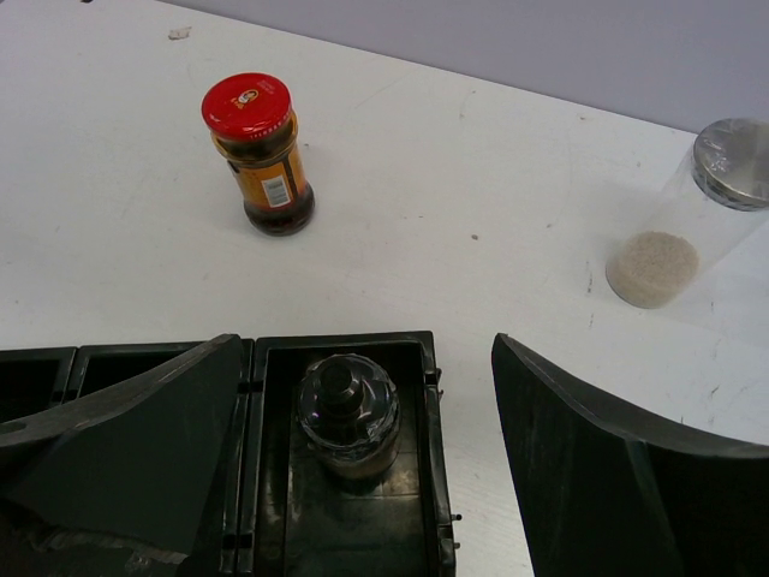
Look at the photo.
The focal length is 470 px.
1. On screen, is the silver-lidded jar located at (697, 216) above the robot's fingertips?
yes
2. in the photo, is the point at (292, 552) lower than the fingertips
yes
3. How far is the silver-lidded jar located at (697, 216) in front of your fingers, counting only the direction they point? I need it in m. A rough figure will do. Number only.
0.16
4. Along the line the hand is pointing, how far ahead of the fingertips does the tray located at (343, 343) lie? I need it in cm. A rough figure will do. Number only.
9
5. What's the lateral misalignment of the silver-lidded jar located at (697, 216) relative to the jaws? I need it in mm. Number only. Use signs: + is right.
212
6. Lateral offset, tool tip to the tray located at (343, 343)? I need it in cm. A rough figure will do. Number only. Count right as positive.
-2
